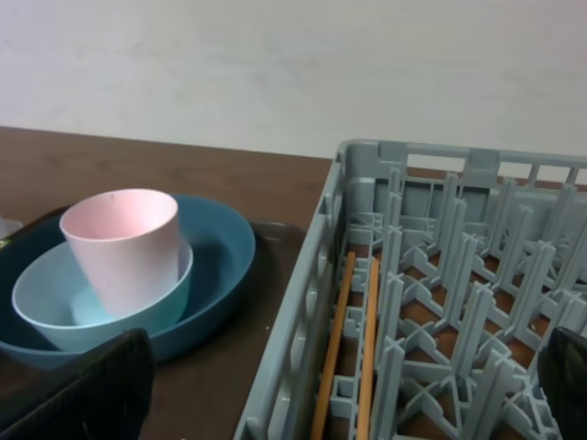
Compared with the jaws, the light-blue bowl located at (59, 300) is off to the left.
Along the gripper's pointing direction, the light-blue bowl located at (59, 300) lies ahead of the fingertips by 17 centimeters.
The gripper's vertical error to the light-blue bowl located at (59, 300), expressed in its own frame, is 11 centimeters down.
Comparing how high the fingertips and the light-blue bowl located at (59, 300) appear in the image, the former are lower.
